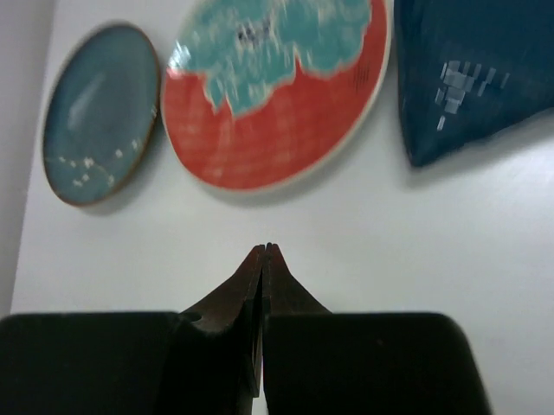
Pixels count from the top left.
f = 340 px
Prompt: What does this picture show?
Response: It shows your black gripper over a white surface with three flat, decorated pieces in grey-green, red and teal, and dark blue.

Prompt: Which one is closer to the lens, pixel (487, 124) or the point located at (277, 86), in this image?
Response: Pixel (487, 124)

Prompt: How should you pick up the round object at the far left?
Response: Grip it gently by the rim

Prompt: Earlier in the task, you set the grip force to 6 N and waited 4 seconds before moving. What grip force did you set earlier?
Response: 6 N

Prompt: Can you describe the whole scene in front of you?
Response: Your dark gripper is at the bottom of the view, above a white surface. Along the top are a small grey-green rounded piece with pale markings, a larger red and teal one, and a dark blue flat piece with pale markings and a straight-edged corner. The middle of the surface is clear.

